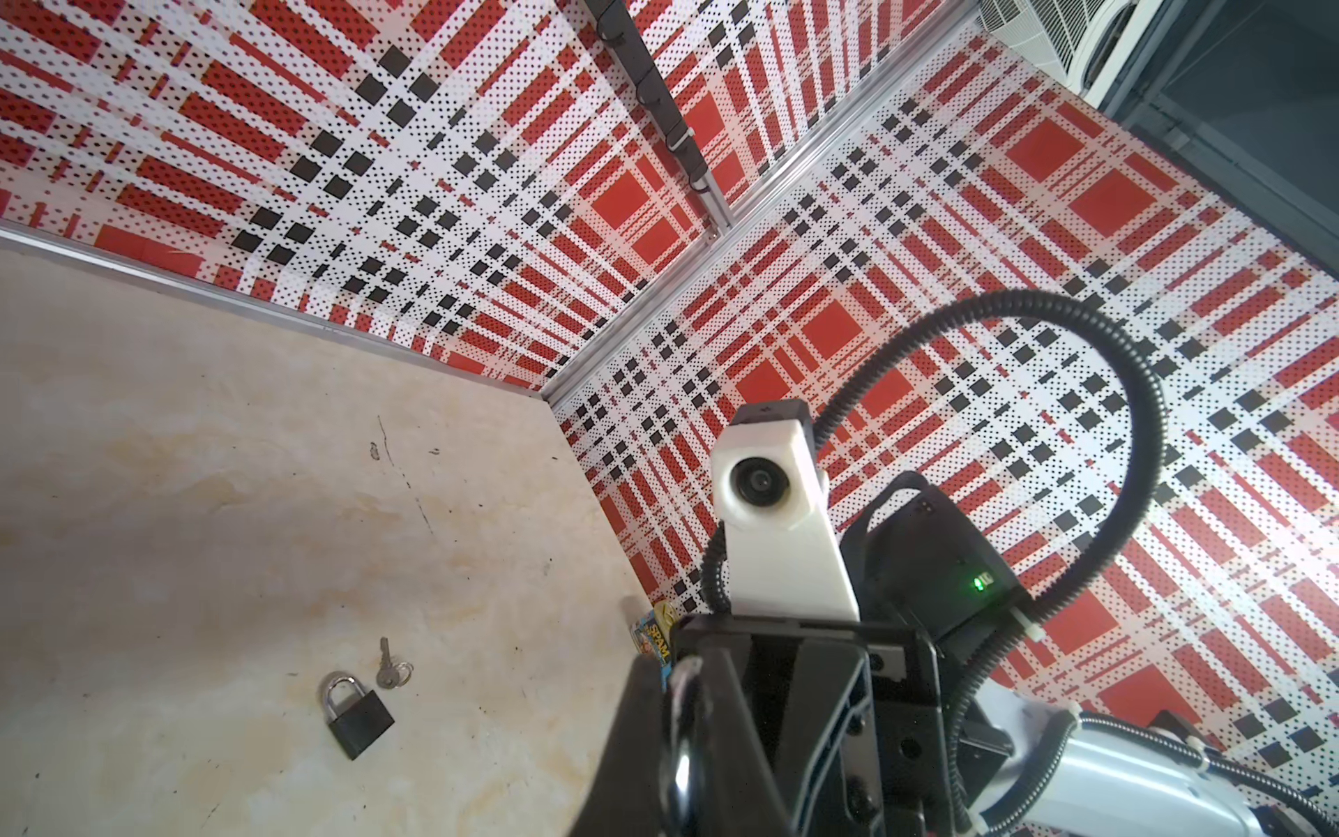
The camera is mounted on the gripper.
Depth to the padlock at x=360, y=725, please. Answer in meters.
roughly 0.327 meters
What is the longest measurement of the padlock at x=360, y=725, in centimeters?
roughly 5.3 centimeters
